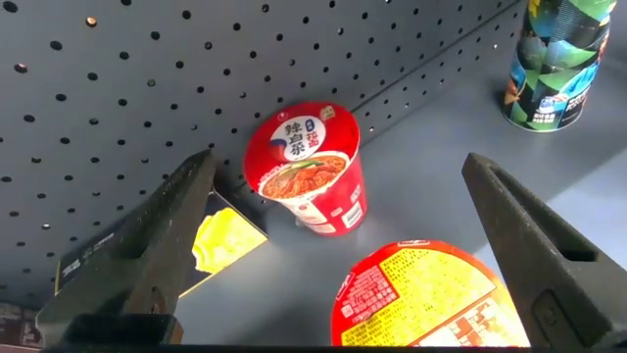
Query: Estimate the can at <304, 173>'s real width, not how big it looks in the image. Answer in millimetres. A rough figure will do.
Result: The can at <304, 173> is roughly 92mm across.
Query: What's the depth of the can at <304, 173> in this frame (millimetres)? A rough figure will do.
Result: From the viewpoint of this photo, the can at <304, 173> is 246mm away.
